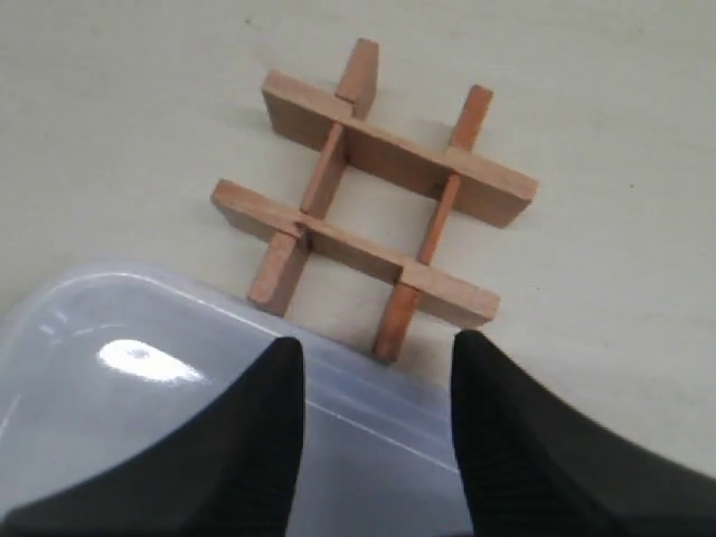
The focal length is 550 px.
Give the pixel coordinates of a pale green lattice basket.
I don't see a pale green lattice basket.
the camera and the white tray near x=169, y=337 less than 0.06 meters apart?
no
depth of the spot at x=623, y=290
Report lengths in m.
0.161 meters
